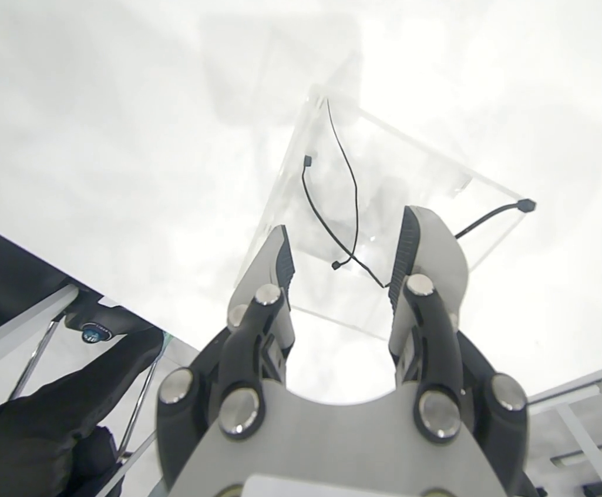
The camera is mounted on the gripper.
Compute the depth of pixel column 61, row 294 in camera coordinates. [millimetres] 621 millimeters
Depth reading at pixel column 157, row 107 (millimetres)? 132 millimeters
Please report the distance between the lens and pixel column 360, row 66. [millimetres] 107 millimeters
What's the distance between pixel column 157, row 107 and pixel column 328, row 174 (millimetres)? 88 millimeters
Give me the range from the camera to pixel column 589, row 20. [millimetres] 83 millimeters
Tell me if pixel column 328, row 174 is beyond 200 millimeters from the camera. no
